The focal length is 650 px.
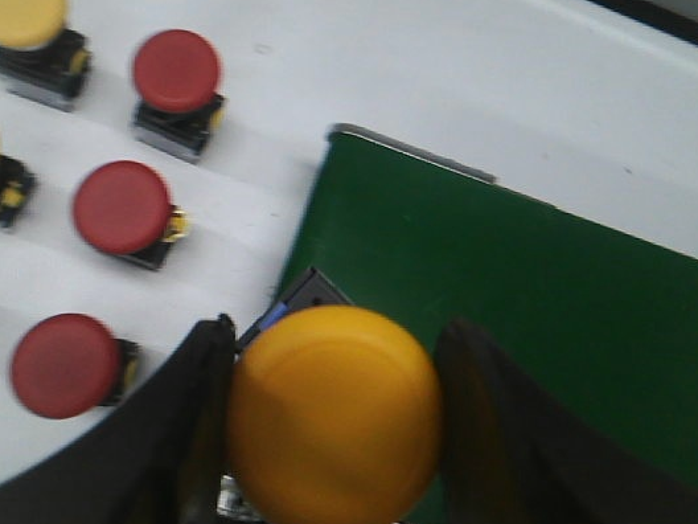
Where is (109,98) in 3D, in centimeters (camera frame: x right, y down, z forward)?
(-12.8, -8.7, 34.0)

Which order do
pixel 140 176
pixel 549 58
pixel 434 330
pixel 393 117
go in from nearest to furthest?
1. pixel 140 176
2. pixel 434 330
3. pixel 393 117
4. pixel 549 58

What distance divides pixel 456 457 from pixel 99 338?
17.6 centimetres

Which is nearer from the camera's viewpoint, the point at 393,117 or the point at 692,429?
the point at 692,429

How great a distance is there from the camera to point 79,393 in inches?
9.61

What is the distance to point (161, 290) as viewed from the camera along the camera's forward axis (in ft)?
1.079

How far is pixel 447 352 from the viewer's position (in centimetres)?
12.2

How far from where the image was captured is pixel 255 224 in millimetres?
345

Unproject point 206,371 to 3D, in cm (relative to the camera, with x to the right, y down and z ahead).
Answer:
(-2.2, 1.7, 10.3)

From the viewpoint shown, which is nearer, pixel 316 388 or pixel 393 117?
pixel 316 388

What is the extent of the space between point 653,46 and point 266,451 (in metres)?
0.416

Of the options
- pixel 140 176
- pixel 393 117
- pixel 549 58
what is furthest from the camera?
pixel 549 58

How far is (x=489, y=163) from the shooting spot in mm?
382

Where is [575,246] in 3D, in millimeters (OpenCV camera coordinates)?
(105, -7, 305)

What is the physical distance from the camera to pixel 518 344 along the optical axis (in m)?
0.291

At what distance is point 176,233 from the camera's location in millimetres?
302

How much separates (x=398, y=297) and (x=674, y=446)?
140mm

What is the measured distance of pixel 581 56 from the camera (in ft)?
1.347

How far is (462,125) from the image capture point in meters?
0.383

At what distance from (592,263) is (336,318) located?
22.1cm

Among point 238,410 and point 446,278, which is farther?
point 446,278

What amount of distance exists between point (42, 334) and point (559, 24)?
0.350 metres

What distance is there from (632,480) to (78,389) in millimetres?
216
